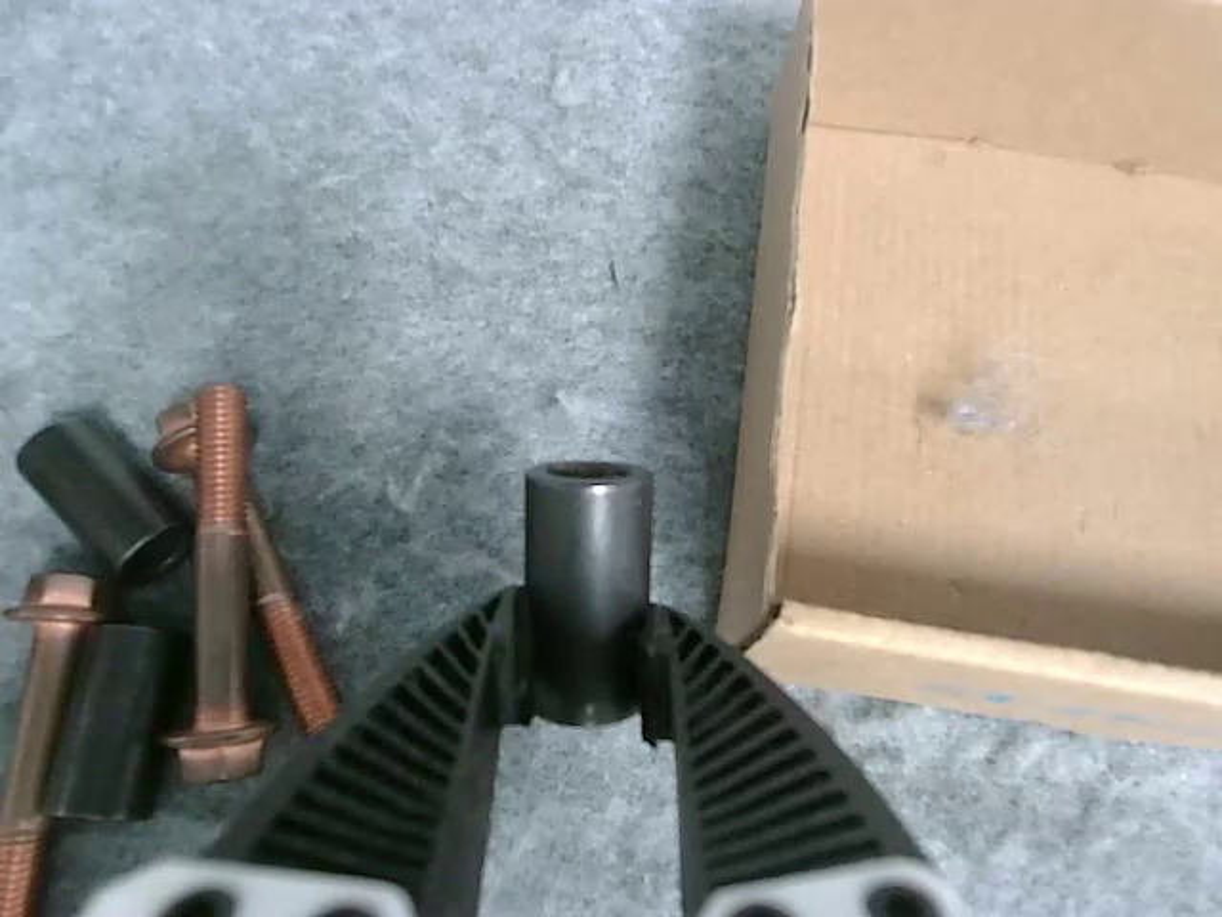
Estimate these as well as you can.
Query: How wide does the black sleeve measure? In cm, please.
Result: It measures about 1.7 cm.
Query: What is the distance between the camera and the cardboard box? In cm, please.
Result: Around 20.1 cm.
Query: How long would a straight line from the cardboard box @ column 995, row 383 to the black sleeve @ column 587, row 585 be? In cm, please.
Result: Close to 12.5 cm.
